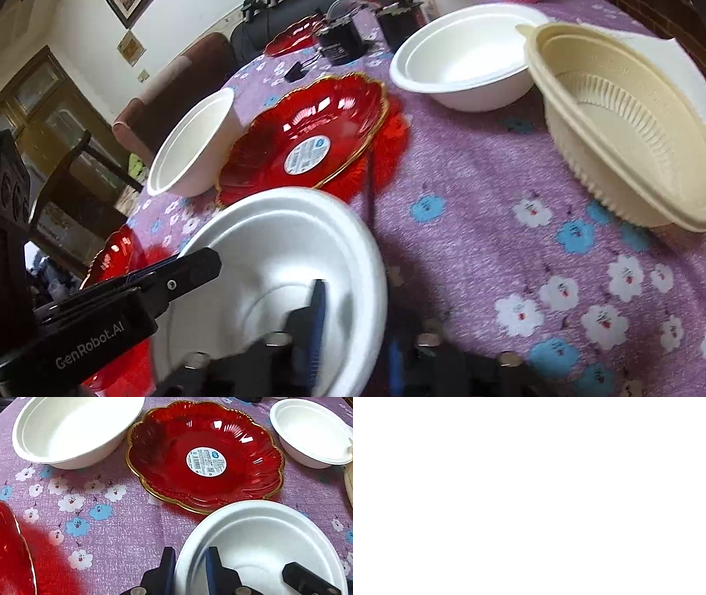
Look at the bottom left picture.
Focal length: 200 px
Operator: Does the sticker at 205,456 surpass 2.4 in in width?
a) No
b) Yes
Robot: a) No
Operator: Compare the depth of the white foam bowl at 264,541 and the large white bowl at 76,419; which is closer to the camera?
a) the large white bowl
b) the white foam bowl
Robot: b) the white foam bowl
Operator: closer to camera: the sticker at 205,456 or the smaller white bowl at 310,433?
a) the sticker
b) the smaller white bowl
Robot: a) the sticker
